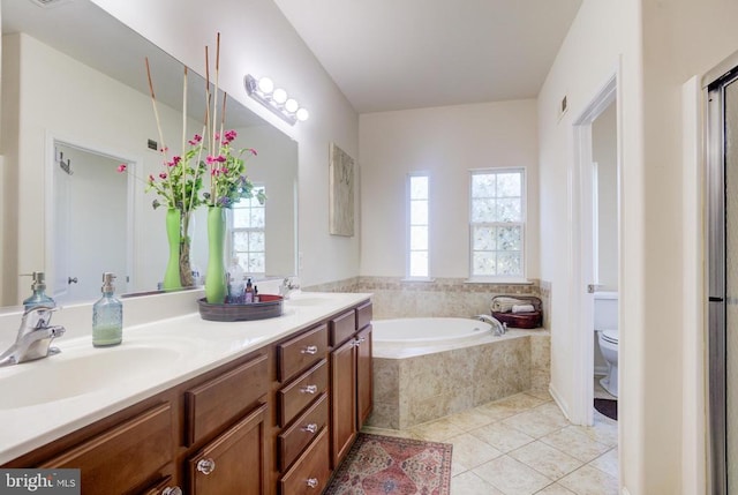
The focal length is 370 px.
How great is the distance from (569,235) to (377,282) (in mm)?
1942

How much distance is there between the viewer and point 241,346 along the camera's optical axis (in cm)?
102

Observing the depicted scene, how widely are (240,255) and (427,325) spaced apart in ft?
7.29

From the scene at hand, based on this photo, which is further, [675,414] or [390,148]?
[390,148]

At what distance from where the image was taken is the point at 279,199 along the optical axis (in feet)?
7.48

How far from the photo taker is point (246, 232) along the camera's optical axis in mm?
1979

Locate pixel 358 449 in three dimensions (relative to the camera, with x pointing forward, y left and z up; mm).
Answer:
(2160, 64, -1176)

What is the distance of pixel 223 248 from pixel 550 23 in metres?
2.50

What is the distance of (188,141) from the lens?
1563 mm

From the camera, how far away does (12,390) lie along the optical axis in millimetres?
761

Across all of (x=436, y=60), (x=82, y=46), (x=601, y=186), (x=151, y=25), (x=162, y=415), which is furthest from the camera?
(x=601, y=186)

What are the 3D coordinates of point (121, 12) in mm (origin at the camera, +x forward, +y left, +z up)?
(1271, 848, 807)

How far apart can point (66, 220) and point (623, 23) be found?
2.28 m

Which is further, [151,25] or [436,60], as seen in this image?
[436,60]

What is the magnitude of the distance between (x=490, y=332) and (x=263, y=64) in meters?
2.60

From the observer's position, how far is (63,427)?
0.56 metres

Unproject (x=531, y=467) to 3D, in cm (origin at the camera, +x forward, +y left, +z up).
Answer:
(198, -86, -117)

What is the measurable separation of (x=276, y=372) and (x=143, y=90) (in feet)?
3.68

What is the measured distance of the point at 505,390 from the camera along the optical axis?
2.93 meters

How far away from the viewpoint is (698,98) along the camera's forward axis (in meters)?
1.39

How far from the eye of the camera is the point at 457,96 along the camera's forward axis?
3.57 metres

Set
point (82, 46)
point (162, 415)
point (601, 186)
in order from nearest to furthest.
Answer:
1. point (162, 415)
2. point (82, 46)
3. point (601, 186)

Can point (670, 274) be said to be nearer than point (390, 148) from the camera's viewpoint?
Yes
